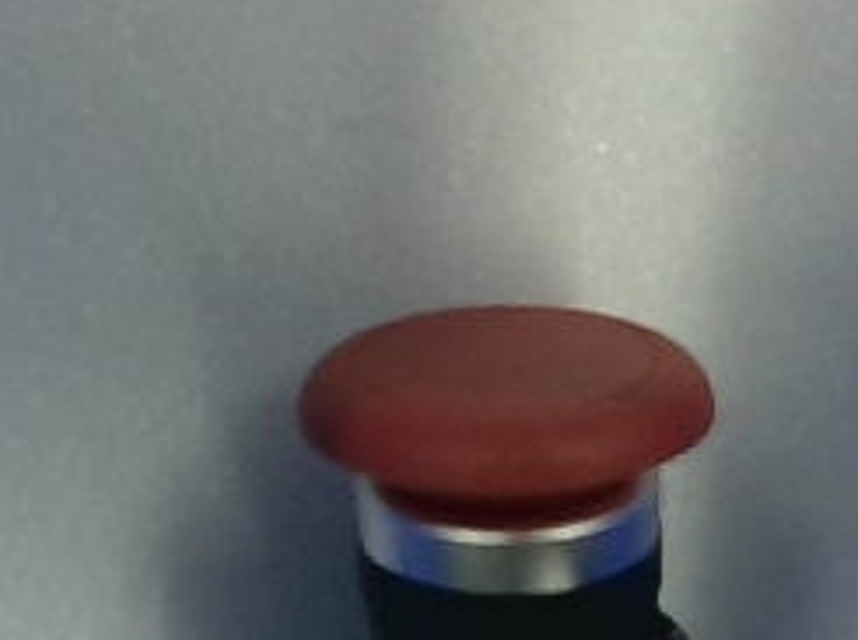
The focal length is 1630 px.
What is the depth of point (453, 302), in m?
0.17
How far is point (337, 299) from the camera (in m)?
0.17
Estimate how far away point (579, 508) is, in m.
0.15
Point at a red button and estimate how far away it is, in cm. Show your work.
Location: (485, 414)
Opposite edges: (302, 416), (712, 416)
Size in the image = 712 - 302 = 410 px
True size ~ 3.8 cm
Distance from the camera = focal length * true size / size in the image = 1630 * 3.8 / 410 = 15.1 cm
